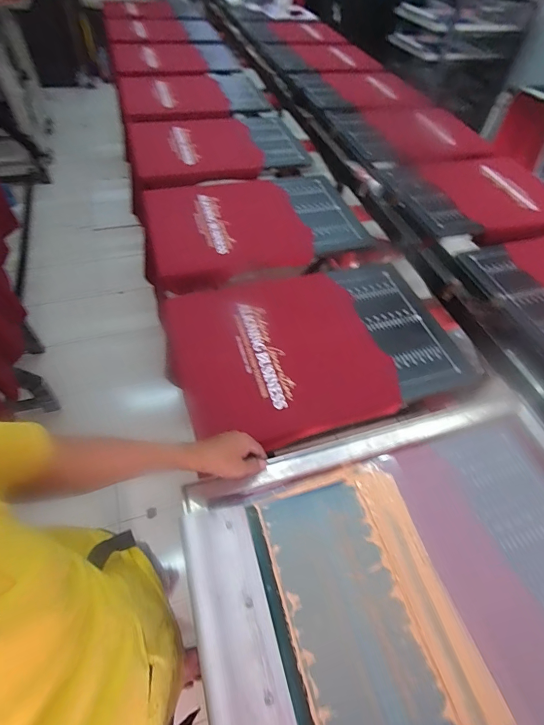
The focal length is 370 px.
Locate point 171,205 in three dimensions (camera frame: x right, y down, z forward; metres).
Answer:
(-0.287, -0.451, 1.049)

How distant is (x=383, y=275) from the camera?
920 millimetres

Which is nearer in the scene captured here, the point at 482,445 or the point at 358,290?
the point at 482,445

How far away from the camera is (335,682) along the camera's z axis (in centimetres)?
47.1

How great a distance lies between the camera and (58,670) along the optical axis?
250 millimetres

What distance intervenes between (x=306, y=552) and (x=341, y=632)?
0.107m

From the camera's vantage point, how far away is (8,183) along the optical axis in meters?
2.201

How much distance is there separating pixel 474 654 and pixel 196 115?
5.547ft

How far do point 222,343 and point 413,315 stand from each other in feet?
1.471

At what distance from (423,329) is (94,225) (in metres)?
1.974

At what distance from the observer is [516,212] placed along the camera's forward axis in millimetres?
1219

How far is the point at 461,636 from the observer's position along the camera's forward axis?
1.674 ft

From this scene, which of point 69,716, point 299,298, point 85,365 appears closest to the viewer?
point 69,716

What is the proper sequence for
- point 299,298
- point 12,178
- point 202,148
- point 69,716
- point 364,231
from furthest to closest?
point 12,178
point 202,148
point 364,231
point 299,298
point 69,716

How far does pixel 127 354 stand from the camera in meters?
1.761

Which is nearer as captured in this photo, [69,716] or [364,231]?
[69,716]

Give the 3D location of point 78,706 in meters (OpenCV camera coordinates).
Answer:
(-0.136, 0.241, 0.257)

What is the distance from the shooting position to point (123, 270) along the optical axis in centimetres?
191.2

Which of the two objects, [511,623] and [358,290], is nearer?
[511,623]

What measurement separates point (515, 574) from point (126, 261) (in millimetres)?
1995

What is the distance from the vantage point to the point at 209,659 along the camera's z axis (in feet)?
1.434

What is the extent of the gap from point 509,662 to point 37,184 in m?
2.942

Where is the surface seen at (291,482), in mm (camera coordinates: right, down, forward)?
(34, 202, 615)
